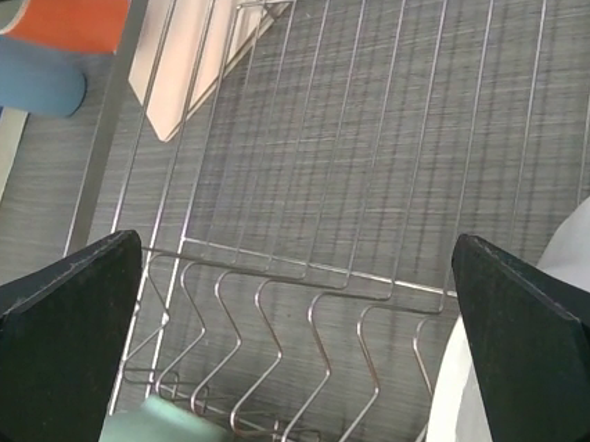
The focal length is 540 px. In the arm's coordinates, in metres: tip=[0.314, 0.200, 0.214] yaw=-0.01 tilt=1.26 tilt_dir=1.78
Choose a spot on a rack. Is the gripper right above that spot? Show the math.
Rack: pixel (445, 90)
Going straight down, the gripper lands at: (493, 309)
Gap right in the picture ≈ -0.014 m
Gap up in the picture ≈ 0.139 m
Picture right, in the arm's axes = (cos(yaw), sin(yaw)) = (cos(-0.01), sin(-0.01)) = (1.000, -0.010)
Picture up, in the arm's axes = (-sin(yaw), cos(yaw)) = (0.010, 1.000)
Move = gap right * picture right + gap up * picture up = -0.014 * (1.000, -0.010) + 0.139 * (0.010, 1.000) = (-0.013, 0.139) m
New position = tip + move = (0.314, 0.200) + (-0.013, 0.139) = (0.301, 0.339) m
Length of the move = sqrt((-0.013)^2 + 0.139^2) = 0.140 m
Lined up (within 0.02 m)? 0.140 >= 0.02, so no
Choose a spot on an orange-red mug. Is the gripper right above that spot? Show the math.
Orange-red mug: pixel (78, 17)
Going straight down, the gripper lands at: (493, 309)
Gap right in the picture ≈ -0.286 m
Gap up in the picture ≈ 0.244 m
Picture right, in the arm's axes = (cos(yaw), sin(yaw)) = (cos(-0.01), sin(-0.01)) = (1.000, -0.010)
Picture up, in the arm's axes = (-sin(yaw), cos(yaw)) = (0.010, 1.000)
Move = gap right * picture right + gap up * picture up = -0.286 * (1.000, -0.010) + 0.244 * (0.010, 1.000) = (-0.284, 0.247) m
New position = tip + move = (0.314, 0.200) + (-0.284, 0.247) = (0.030, 0.447) m
Length of the move = sqrt((-0.284)^2 + 0.247^2) = 0.376 m
Lined up (within 0.02 m)? 0.376 >= 0.02, so no
